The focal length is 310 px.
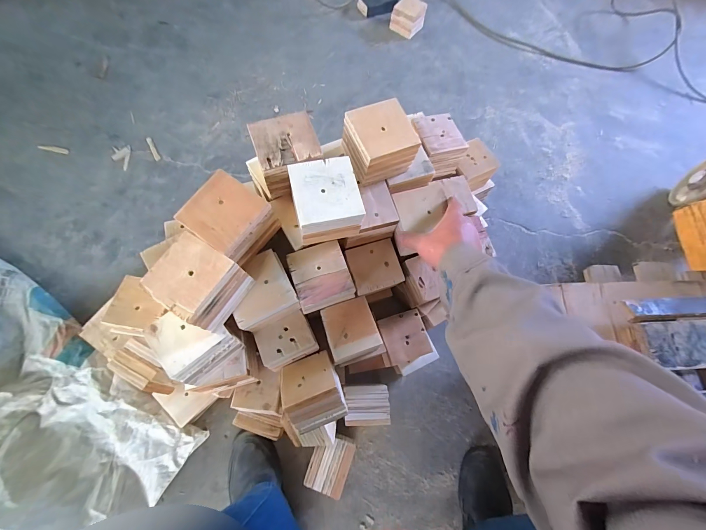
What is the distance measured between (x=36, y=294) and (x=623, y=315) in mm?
1272

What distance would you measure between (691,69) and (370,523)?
1828 mm

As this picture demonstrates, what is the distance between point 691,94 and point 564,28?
511 millimetres

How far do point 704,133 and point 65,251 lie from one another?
6.733ft

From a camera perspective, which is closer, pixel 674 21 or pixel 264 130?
pixel 264 130

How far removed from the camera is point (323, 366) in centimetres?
52.3

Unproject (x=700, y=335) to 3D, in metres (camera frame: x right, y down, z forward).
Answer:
(0.553, 0.112, 0.485)

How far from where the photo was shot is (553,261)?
0.86m

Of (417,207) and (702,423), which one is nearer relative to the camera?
(702,423)

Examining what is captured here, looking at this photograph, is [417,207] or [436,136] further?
[436,136]

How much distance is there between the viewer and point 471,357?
33.5 cm

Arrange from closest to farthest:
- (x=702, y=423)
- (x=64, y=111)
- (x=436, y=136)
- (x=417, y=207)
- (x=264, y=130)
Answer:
(x=702, y=423), (x=264, y=130), (x=417, y=207), (x=436, y=136), (x=64, y=111)

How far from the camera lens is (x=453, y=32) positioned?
1149mm

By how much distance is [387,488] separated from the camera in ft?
2.14

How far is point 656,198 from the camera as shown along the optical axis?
3.106 ft

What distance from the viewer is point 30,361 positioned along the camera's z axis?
667 millimetres

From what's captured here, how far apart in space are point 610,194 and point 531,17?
2.666ft

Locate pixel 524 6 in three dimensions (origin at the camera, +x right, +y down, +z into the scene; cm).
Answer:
(70.1, -105.3, 124.3)

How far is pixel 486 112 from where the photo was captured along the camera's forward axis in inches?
40.30

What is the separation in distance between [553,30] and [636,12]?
33.3 cm

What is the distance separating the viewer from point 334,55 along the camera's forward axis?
1.08 m

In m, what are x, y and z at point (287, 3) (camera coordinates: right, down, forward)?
(-0.242, -0.966, 1.129)

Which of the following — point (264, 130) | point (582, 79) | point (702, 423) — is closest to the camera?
point (702, 423)
